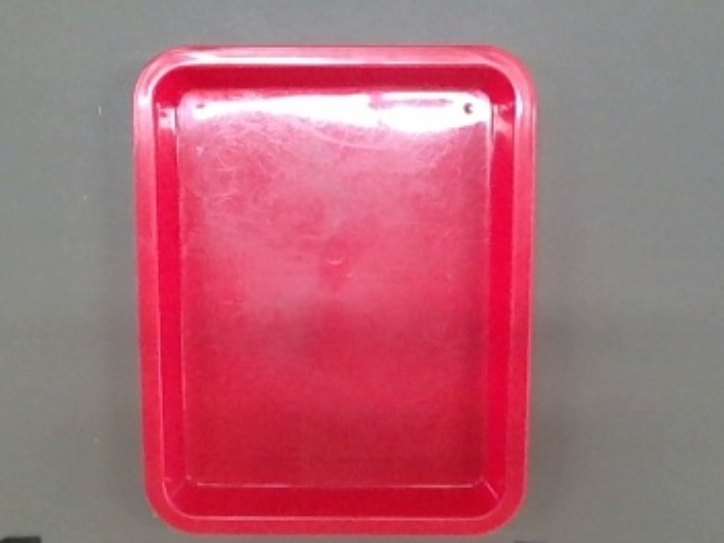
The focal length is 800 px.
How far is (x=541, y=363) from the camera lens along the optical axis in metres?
0.572

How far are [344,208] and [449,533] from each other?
23.9 centimetres

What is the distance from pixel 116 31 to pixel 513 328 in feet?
1.115

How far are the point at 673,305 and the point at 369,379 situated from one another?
22.2 centimetres

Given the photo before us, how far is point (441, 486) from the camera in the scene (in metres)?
0.580

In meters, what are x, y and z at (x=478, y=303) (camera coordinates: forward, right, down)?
(0.567, 0.082, 0.023)

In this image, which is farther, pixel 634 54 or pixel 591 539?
pixel 591 539

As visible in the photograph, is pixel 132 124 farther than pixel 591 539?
No

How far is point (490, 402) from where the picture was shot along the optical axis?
0.571 meters

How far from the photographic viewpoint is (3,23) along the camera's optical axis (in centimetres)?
54.0

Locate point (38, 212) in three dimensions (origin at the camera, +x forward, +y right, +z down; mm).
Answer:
(556, -229, -41)

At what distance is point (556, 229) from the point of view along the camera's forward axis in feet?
1.843

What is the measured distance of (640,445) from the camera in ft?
1.906

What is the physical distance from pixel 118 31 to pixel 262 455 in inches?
12.42

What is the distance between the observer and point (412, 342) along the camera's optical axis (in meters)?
0.569

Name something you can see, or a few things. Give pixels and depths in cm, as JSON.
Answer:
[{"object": "tray", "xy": [336, 288], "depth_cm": 56.3}]

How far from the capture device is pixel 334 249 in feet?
1.837
